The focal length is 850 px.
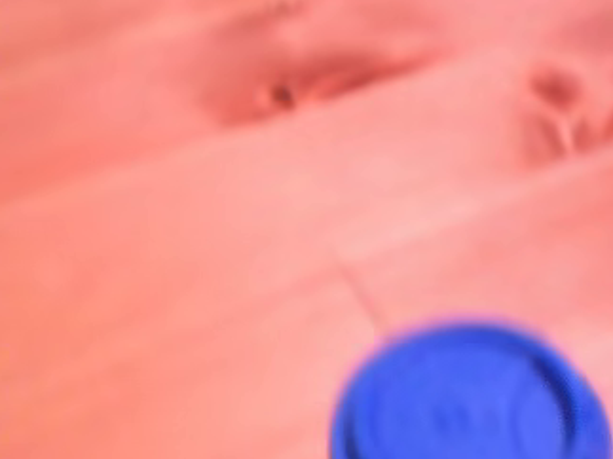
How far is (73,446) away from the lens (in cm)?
15.7

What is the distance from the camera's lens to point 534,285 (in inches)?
6.86

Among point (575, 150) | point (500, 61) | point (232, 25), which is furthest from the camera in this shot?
point (232, 25)

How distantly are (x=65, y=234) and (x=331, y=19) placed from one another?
0.099 meters

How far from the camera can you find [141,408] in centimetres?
16.2

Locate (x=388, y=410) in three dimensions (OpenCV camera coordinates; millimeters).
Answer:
(10, 23, 108)

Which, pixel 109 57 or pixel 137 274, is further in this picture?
pixel 109 57

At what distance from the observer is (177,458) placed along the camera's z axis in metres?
0.153

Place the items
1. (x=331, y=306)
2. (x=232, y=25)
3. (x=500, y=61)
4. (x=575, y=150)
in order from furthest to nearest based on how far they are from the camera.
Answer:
(x=232, y=25), (x=500, y=61), (x=575, y=150), (x=331, y=306)

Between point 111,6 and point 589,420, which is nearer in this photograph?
point 589,420

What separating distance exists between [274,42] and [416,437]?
0.518 feet

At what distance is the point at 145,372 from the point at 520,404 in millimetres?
84

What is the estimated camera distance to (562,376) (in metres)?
0.109

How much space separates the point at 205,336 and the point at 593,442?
0.088 m

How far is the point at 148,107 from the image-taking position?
0.739 ft

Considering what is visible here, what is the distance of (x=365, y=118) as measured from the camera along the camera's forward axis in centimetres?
21.6

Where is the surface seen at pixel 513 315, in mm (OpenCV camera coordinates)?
(42, 17, 169)

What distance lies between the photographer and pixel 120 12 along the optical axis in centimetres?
25.7

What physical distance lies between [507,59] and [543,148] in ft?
0.118

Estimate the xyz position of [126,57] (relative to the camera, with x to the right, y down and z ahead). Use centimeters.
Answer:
(-4.8, -4.5, 24.1)

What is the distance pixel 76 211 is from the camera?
0.201 meters

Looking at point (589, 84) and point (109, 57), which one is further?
point (109, 57)

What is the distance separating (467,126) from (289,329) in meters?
0.074
